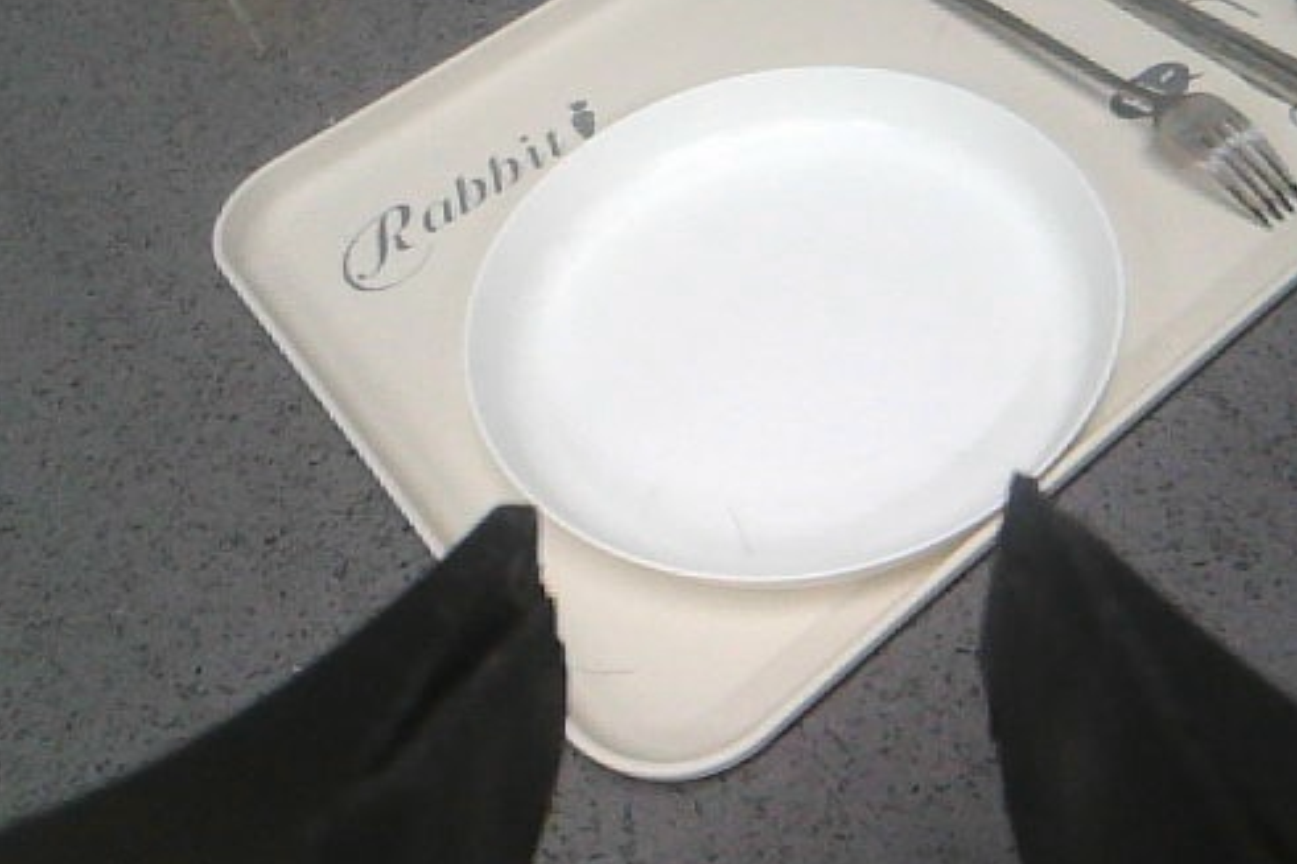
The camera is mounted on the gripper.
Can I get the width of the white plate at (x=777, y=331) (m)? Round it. 0.18m
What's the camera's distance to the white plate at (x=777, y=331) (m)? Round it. 0.37m
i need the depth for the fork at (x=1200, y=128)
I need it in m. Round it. 0.38m
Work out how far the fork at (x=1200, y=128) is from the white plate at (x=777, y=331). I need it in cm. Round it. 14cm
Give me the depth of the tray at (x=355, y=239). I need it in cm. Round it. 42cm
